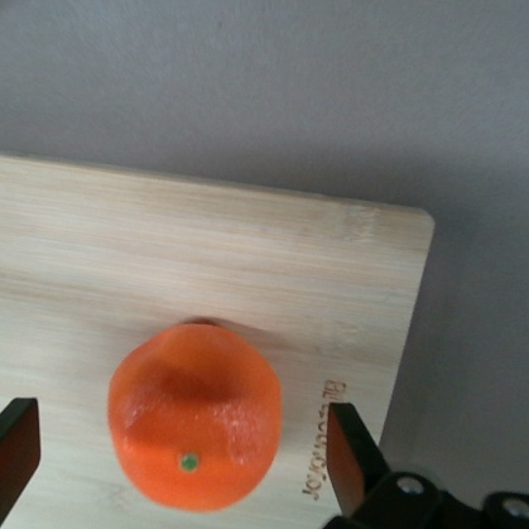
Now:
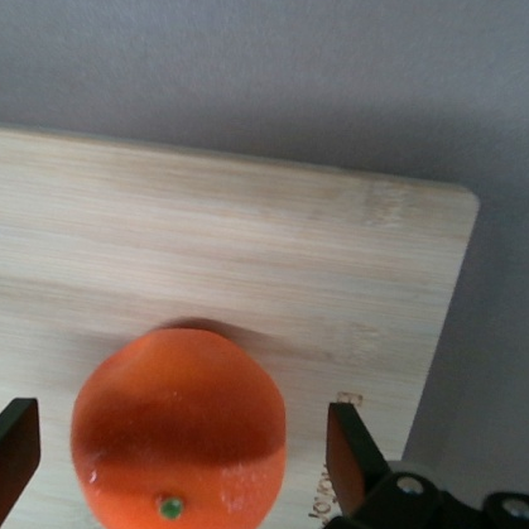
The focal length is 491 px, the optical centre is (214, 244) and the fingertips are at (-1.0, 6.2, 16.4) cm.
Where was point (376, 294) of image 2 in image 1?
[355, 297]
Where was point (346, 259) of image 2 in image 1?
[330, 268]
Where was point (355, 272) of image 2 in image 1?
[337, 278]
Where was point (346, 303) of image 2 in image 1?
[330, 304]
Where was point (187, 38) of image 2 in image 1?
[202, 92]
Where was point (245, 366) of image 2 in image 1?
[248, 353]
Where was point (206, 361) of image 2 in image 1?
[217, 348]
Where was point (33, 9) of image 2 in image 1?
[81, 69]
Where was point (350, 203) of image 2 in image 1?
[332, 223]
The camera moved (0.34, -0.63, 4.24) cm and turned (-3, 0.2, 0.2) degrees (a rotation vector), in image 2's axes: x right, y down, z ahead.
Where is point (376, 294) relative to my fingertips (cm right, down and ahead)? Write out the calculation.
In image 1: (355, 297)
Lens distortion: small
With the camera's turn undone = (355, 297) rotated by (3, -0.2, -0.2) degrees = (353, 271)
Parallax in x = 353 - 376 = -23 px
Pixels from centre = 353 - 214 = 139 px
Depth = (focal length * move right - pixels from centre * move ahead) / parallax = (491 * 0.34 - 139 * 4.24) / (-23) = (166.94 - 589.36) / (-23) = -422.42 / (-23) = 18.4 cm
Right of the camera = (x - centre x) * depth / focal length = (376 - 214) * 18.4 / 491 = 6.1 cm
Down from the camera = (y - centre y) * depth / focal length = (294 - 244) * 18.4 / 491 = 1.9 cm
Offset = (right, down, depth) - fingertips = (6.1, 1.9, 18.4) - (-1.0, 6.2, 16.4) = (7.1, -4.3, 2.0) cm
Is that point where the fingertips would close? no
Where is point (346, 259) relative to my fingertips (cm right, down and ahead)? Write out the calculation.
In image 1: (330, 268)
Lens distortion: small
With the camera's turn undone = (330, 268) rotated by (3, -0.2, -0.2) degrees = (328, 242)
Parallax in x = 328 - 346 = -18 px
Pixels from centre = 328 - 214 = 114 px
Depth = (focal length * move right - pixels from centre * move ahead) / parallax = (491 * 0.34 - 114 * 4.24) / (-18) = (166.94 - 483.36) / (-18) = -316.42 / (-18) = 17.6 cm
Right of the camera = (x - centre x) * depth / focal length = (346 - 214) * 17.6 / 491 = 4.7 cm
Down from the camera = (y - centre y) * depth / focal length = (259 - 244) * 17.6 / 491 = 0.5 cm
Offset = (right, down, depth) - fingertips = (4.7, 0.5, 17.6) - (-1.0, 6.2, 16.4) = (5.7, -5.7, 1.2) cm
Is that point where the fingertips would close? no
